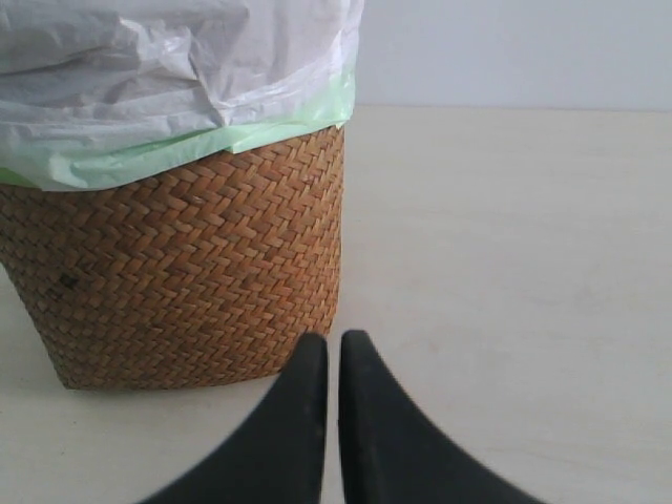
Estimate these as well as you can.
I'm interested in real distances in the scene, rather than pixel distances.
Checking: how far is pixel (630, 211) from pixel (547, 196)? -> about 6.5 centimetres
Need the camera-distance difference: pixel (635, 22) minus pixel (413, 268). -> about 16.2 centimetres
what is distance of pixel (529, 102) to the camera -> about 61.9 centimetres
